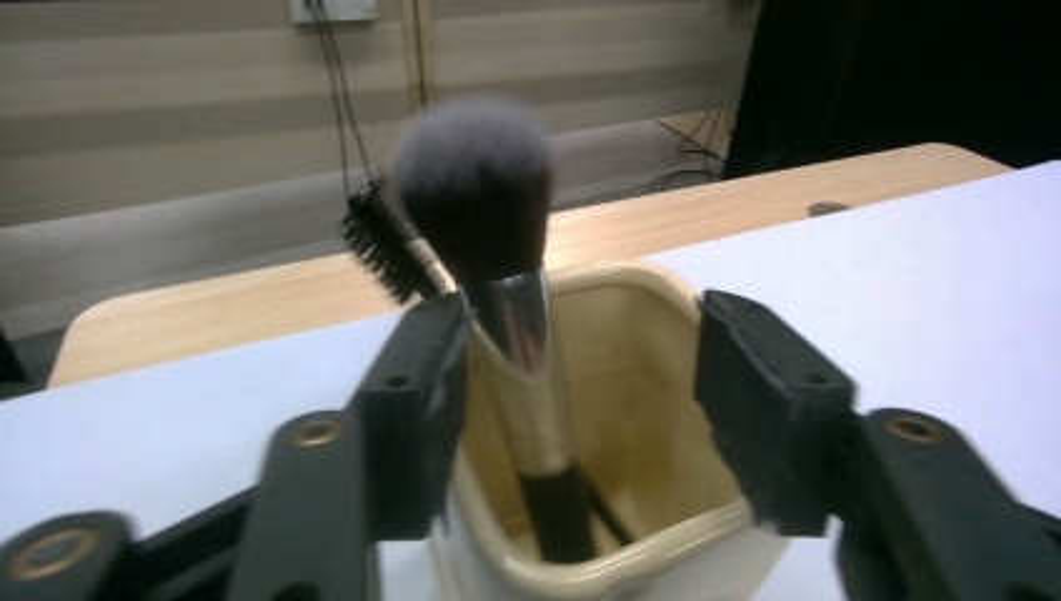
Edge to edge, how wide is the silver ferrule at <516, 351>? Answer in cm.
1.8 cm
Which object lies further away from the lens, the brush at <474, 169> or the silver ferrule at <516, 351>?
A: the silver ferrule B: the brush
A
